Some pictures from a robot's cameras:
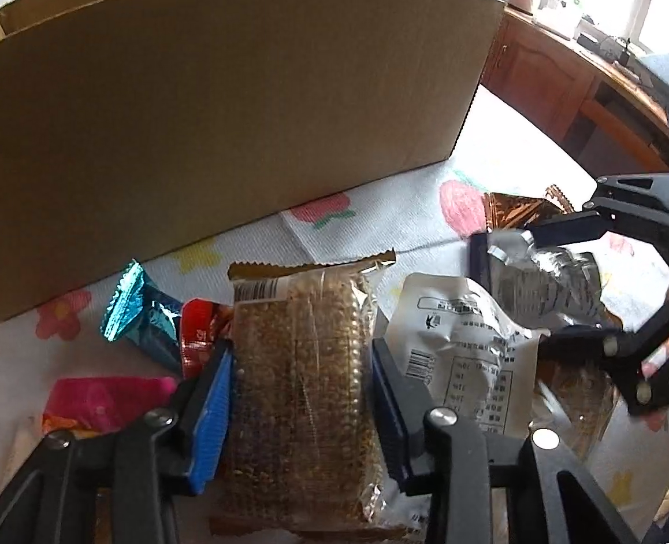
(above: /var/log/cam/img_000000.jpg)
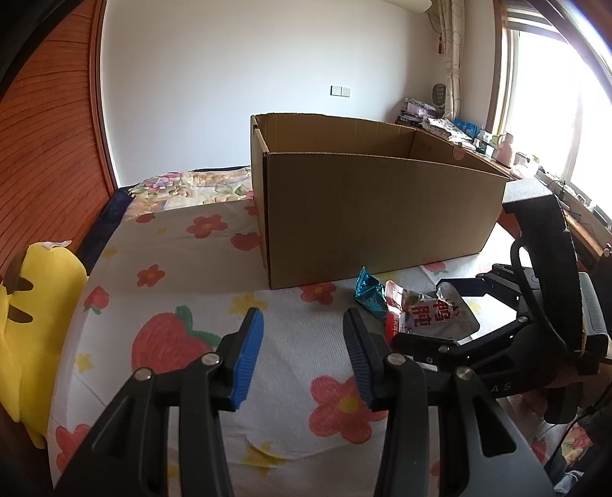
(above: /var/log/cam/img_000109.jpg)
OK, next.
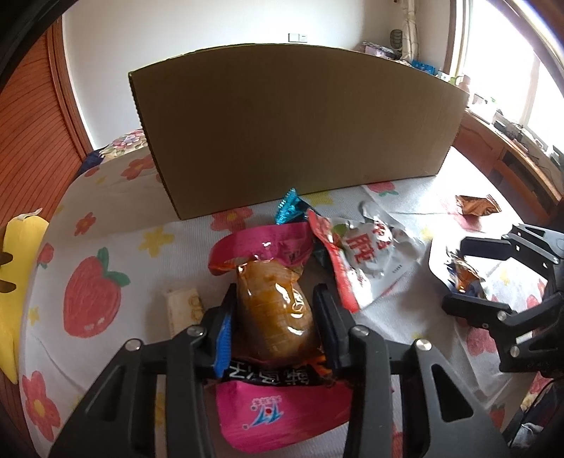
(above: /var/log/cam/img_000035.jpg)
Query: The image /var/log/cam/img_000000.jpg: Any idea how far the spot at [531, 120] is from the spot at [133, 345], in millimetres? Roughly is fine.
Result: 1410 millimetres
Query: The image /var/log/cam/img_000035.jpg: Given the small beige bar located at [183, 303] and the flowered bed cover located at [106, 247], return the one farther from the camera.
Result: the flowered bed cover
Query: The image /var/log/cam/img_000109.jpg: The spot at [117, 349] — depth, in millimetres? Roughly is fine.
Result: 137 millimetres
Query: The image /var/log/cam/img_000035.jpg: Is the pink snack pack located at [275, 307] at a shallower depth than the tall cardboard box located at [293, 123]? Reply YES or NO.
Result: YES
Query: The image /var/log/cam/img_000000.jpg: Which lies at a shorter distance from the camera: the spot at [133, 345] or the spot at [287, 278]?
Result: the spot at [287, 278]
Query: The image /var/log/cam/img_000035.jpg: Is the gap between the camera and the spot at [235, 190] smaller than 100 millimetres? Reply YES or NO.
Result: NO
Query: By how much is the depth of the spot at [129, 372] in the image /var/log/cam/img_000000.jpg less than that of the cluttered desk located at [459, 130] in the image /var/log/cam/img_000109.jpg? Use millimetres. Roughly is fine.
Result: 1245 millimetres
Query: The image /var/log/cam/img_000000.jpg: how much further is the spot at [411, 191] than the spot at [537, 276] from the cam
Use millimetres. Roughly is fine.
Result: 60 millimetres
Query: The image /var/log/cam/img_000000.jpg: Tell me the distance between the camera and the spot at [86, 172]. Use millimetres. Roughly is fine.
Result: 100 millimetres
